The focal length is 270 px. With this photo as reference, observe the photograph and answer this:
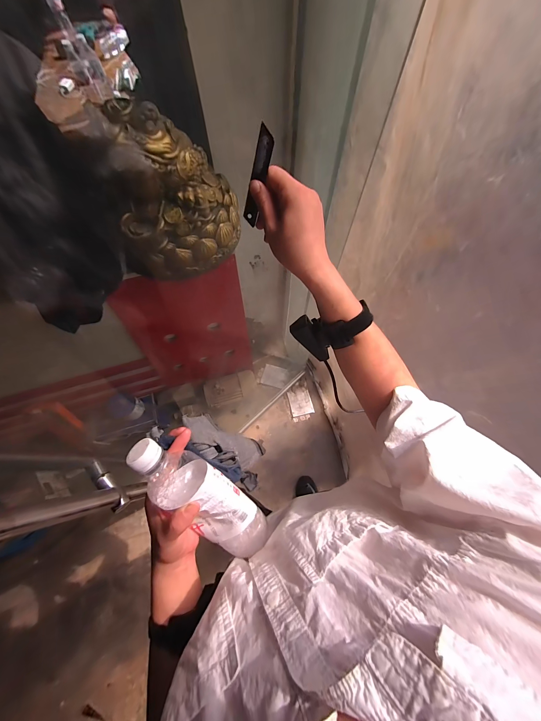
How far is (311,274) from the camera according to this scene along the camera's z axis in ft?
1.029

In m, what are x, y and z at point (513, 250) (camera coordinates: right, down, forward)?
(0.311, -0.141, 0.344)

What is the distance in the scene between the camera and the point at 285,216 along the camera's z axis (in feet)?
0.978

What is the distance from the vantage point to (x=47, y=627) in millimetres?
1273

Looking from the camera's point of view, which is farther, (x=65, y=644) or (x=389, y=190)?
(x=65, y=644)

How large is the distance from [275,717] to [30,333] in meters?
2.225

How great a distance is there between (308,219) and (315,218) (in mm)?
11

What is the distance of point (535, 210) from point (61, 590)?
6.871 ft

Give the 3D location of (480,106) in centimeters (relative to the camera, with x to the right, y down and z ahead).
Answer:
(26.5, -32.1, 34.1)

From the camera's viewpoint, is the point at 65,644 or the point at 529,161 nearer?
the point at 529,161

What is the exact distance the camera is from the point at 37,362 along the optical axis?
6.015 feet

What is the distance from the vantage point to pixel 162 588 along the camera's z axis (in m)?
0.325

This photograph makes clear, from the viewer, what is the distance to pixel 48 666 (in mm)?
1234

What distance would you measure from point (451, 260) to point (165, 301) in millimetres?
1338

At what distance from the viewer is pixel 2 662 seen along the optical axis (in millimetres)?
1235

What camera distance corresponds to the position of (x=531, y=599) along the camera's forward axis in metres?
0.166

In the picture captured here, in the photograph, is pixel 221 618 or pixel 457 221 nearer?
pixel 221 618

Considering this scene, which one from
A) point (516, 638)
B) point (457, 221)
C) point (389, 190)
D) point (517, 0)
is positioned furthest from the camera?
point (389, 190)

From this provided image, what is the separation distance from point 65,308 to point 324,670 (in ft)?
1.872

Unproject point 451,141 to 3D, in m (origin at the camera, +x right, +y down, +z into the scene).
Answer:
(0.263, -0.318, 0.391)

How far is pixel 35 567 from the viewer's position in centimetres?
135.1

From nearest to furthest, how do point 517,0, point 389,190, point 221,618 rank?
point 221,618 → point 517,0 → point 389,190

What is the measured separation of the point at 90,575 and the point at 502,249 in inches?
76.55
